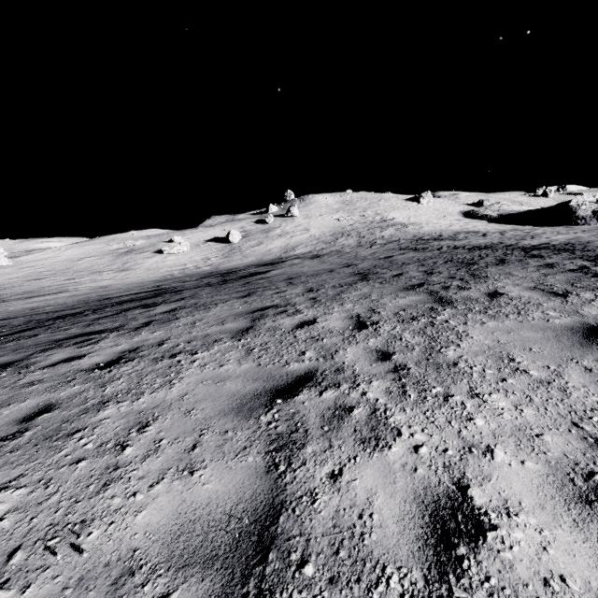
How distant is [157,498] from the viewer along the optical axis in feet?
6.89

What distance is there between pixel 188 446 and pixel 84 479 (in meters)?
0.77

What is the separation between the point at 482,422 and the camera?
258cm

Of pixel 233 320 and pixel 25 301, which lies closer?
pixel 233 320

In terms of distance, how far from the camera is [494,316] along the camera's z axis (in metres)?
5.06

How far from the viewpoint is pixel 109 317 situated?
885 cm

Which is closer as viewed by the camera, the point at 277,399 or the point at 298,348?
the point at 277,399

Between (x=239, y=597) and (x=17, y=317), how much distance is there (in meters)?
15.3

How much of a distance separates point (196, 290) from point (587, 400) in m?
13.2

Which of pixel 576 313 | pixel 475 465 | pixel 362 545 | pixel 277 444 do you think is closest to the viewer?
pixel 362 545

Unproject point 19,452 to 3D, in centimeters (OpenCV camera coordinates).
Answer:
(-252, 138, 269)

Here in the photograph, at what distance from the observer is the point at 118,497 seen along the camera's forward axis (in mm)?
2135

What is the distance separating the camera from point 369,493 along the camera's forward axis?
2.00 meters

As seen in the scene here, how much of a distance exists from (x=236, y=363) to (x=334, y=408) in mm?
1764

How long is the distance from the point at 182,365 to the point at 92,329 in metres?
4.50

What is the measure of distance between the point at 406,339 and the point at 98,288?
29.3 meters

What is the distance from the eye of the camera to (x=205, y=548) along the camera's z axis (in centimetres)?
175

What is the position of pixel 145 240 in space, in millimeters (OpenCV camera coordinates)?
(-26892, -10217, 52312)

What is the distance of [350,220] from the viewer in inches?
2285

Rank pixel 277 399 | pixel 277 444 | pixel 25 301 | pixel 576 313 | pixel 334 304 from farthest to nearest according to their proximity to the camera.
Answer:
pixel 25 301, pixel 334 304, pixel 576 313, pixel 277 399, pixel 277 444

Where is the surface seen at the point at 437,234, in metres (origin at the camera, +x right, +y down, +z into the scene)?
(16.13, -7.55, 34.75)

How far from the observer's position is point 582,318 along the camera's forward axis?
4609 millimetres

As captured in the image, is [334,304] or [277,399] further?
[334,304]
